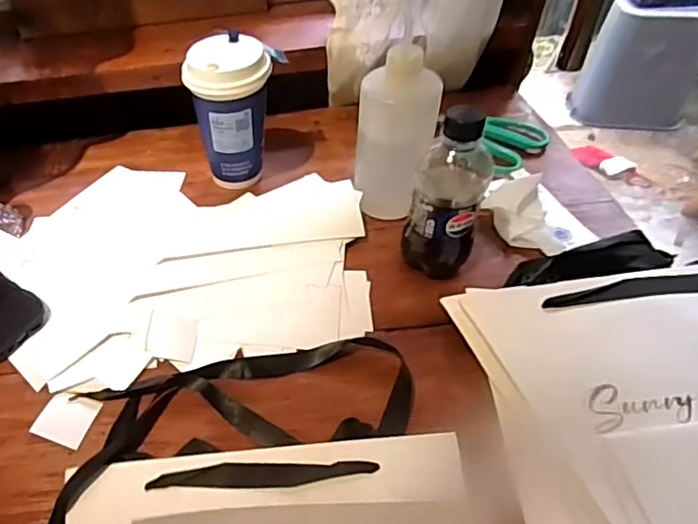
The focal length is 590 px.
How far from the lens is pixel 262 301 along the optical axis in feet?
1.787

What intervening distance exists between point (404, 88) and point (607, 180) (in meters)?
1.811

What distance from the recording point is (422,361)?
0.518 meters

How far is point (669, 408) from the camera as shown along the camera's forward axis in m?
0.485

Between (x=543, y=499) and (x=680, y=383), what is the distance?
5.93 inches

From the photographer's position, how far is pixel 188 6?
0.778 metres

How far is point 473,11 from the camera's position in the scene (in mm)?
740

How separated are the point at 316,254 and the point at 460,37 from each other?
0.344 m

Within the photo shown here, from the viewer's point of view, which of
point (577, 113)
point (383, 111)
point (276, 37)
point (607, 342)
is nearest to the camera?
point (607, 342)

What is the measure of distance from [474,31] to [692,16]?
6.114 feet

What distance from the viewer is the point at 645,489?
1.426 feet

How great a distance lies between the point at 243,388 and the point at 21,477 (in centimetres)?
18.9

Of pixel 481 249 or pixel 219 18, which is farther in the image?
pixel 219 18

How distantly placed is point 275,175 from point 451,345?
0.291m

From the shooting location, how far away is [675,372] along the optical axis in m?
0.514

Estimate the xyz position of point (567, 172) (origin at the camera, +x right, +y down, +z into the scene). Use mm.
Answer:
(229, -95, 725)

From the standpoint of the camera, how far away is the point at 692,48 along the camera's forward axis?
2339 mm

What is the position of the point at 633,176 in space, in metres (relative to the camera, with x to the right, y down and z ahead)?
(0.900, -0.270, 2.220)

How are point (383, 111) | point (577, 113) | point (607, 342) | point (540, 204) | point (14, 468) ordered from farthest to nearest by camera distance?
point (577, 113) > point (540, 204) > point (383, 111) > point (607, 342) > point (14, 468)

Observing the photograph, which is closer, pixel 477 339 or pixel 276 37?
pixel 477 339

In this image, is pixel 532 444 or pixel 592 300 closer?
pixel 532 444

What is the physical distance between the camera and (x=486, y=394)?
0.493 m

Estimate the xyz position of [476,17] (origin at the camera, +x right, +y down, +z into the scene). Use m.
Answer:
(0.135, -0.278, 0.746)
